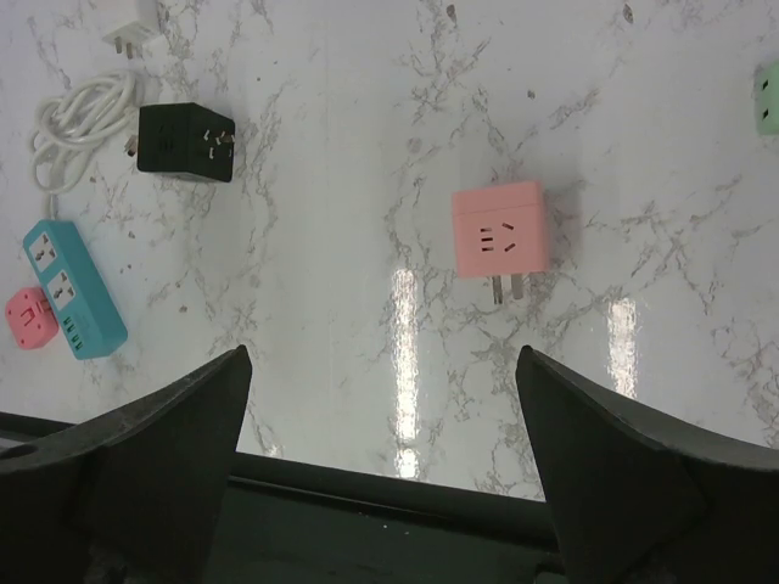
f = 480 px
Question: From the camera's view, if a tape measure were pulled out from the black plug to reach the gripper, which way would it extend, right or left?
A) right B) left
Answer: A

Question: If this photo were rotated 180 degrees, would the black plug end up left of centre?
A) yes B) no
Answer: B

